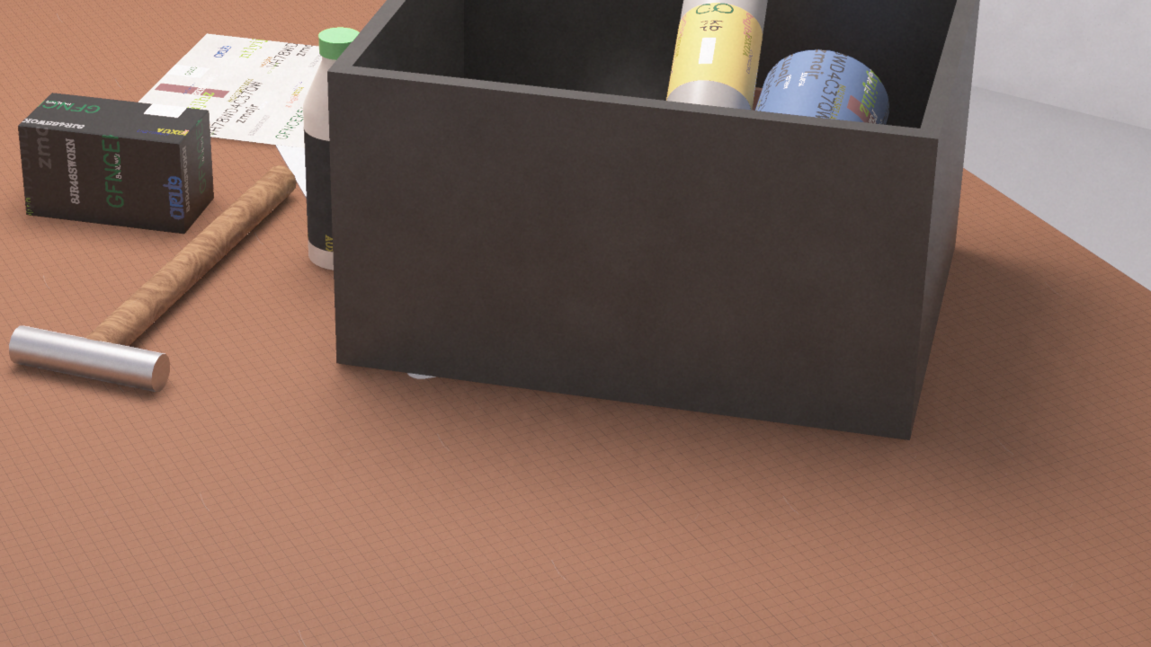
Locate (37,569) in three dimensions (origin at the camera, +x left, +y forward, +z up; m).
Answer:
(0.327, 1.532, -0.149)

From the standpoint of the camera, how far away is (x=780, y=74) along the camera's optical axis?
1744 millimetres

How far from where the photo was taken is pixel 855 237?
1619mm

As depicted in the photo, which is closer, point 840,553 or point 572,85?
point 840,553

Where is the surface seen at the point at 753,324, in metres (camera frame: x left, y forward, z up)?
(-0.118, 1.666, -0.001)

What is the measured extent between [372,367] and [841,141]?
0.377m

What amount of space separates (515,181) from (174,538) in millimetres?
323

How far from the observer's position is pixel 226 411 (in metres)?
1.701

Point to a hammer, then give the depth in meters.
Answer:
[150, 301], 1.789 meters

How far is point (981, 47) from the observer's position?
15.030 feet

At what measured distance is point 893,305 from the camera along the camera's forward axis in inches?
64.39

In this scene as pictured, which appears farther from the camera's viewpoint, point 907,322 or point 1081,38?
point 1081,38

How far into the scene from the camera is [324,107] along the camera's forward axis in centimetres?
182.2

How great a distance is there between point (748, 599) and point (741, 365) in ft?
0.708

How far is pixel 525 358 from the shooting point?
1719mm

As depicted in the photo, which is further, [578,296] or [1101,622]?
[578,296]

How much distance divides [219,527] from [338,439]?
0.125 meters

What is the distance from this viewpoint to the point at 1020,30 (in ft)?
14.846
